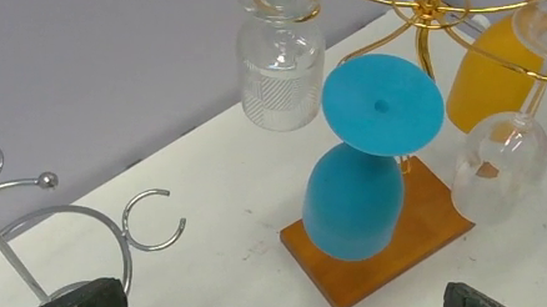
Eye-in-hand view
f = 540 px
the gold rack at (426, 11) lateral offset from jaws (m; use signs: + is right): 0.095
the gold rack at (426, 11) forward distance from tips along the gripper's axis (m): 0.299
